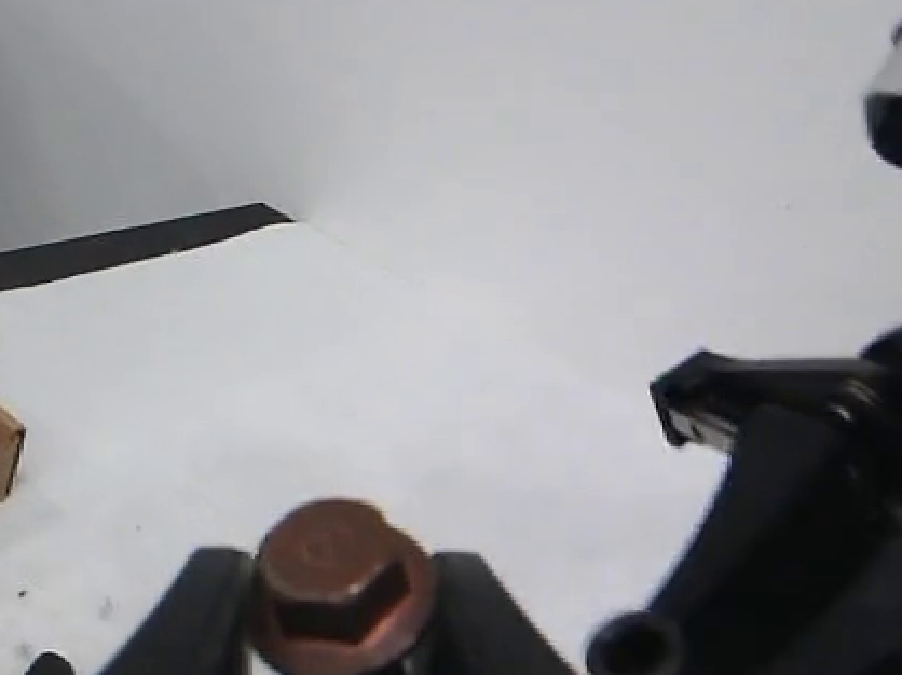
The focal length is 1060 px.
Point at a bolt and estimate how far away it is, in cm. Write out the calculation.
Position in the image: (346, 585)
Edge pixels: (255, 590), (434, 590)
Size in the image = 434 - 255 = 179 px
Real size ≈ 1.8 cm
Distance = focal length * real size / size in the image = 1060 * 1.8 / 179 = 10.7 cm
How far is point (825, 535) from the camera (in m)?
0.206
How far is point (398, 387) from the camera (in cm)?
72.4
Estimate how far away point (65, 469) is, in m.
0.552
